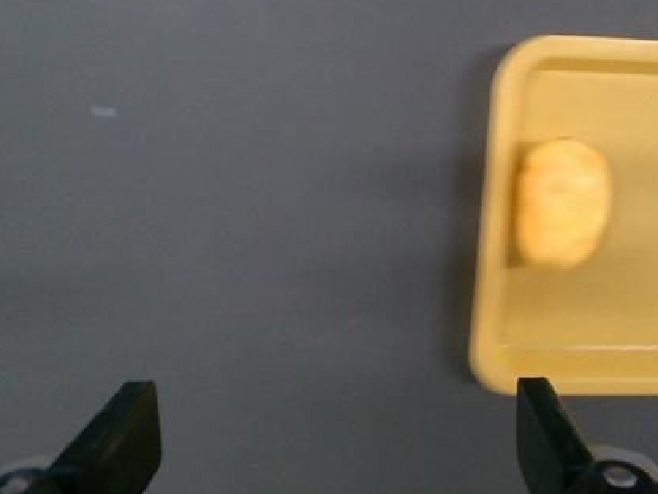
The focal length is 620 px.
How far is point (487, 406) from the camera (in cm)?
49.4
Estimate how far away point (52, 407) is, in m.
0.475
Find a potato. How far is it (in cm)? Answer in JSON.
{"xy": [565, 179], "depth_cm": 40.0}
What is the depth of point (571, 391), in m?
0.464
